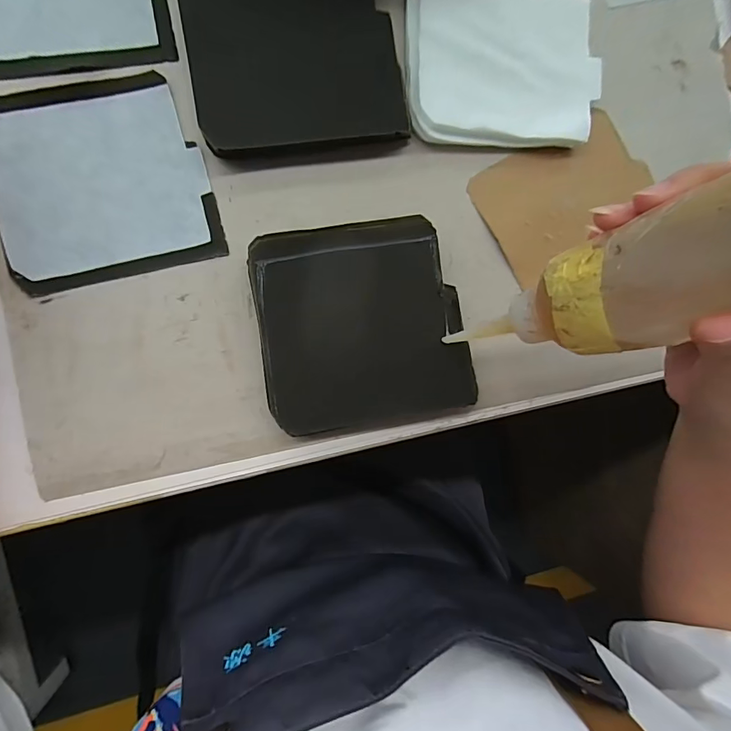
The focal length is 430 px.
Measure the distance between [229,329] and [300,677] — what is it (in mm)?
209

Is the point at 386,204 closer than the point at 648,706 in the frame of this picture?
No

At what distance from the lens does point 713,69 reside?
1.140 ft

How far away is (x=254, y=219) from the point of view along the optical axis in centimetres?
29.8

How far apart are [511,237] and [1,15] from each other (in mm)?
368

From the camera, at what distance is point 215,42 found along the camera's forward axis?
27.7 centimetres

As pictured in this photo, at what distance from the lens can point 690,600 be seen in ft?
0.980

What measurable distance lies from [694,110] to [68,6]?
453 millimetres

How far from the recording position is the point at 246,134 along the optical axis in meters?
0.284

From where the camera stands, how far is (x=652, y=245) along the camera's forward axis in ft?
0.590

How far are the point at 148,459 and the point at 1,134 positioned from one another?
8.95 inches

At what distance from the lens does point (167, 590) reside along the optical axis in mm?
419

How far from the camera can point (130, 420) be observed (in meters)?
0.279

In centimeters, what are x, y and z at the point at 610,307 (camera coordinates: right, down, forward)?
(10.7, -2.5, 19.4)

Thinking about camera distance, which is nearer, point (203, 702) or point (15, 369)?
point (203, 702)

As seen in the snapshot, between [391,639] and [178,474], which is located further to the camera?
[178,474]

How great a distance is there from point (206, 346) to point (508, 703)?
268 mm

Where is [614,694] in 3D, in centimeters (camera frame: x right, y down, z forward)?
(12.7, 16.8, 22.3)

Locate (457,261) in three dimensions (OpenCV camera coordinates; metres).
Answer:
(0.066, -0.075, 0.319)

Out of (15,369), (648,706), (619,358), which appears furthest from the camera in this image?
(619,358)

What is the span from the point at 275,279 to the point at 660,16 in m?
0.357

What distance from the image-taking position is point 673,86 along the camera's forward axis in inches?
13.57

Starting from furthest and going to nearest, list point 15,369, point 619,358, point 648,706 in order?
1. point 619,358
2. point 15,369
3. point 648,706
